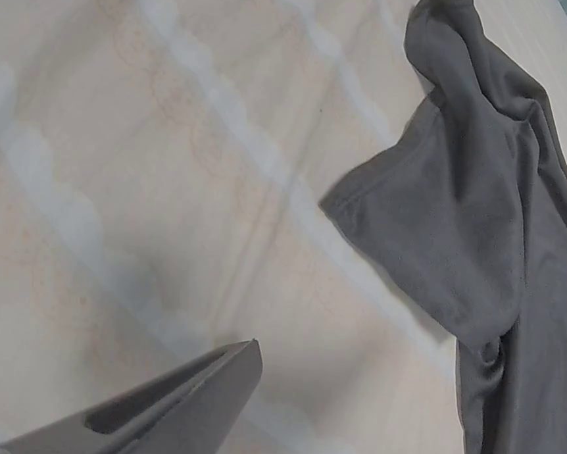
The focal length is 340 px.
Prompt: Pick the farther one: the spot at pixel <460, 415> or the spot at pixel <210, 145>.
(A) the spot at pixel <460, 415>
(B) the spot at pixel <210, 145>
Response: (A) the spot at pixel <460, 415>

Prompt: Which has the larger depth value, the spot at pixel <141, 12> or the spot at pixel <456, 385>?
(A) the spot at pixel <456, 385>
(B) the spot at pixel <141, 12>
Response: (A) the spot at pixel <456, 385>

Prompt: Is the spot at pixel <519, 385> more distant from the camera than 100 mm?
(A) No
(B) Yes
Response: (B) Yes

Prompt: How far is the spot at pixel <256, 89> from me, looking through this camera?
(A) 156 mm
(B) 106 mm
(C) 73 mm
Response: (A) 156 mm

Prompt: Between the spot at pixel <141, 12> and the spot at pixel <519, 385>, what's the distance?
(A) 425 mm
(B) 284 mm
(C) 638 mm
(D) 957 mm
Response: (B) 284 mm

